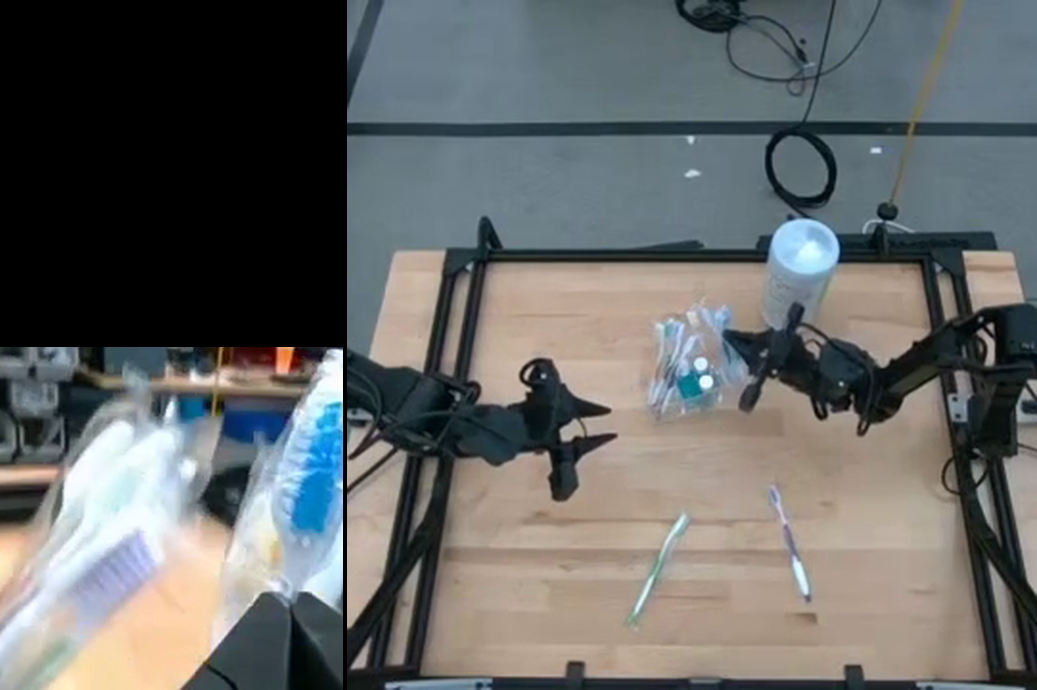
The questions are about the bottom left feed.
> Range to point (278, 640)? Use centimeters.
8.2 cm
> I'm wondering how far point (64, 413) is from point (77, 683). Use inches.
74.3 in
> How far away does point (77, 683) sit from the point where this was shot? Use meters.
0.337 m
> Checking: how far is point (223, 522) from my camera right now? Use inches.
23.4 in
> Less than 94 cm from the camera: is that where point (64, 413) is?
No
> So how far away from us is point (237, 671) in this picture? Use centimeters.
7.3 cm
